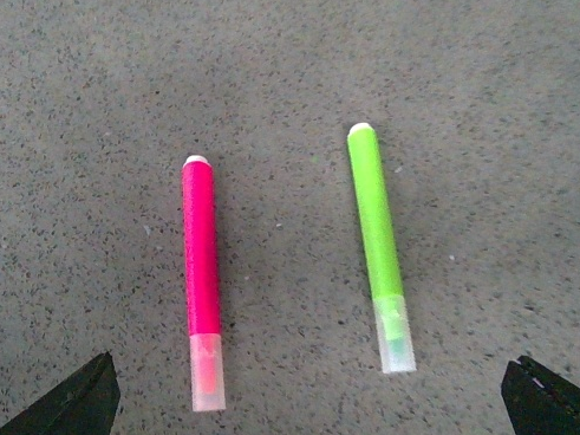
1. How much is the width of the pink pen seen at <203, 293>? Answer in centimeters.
1.5 centimeters
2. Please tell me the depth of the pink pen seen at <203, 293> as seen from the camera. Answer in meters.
0.228 meters
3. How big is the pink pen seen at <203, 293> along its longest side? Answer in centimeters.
12.9 centimeters
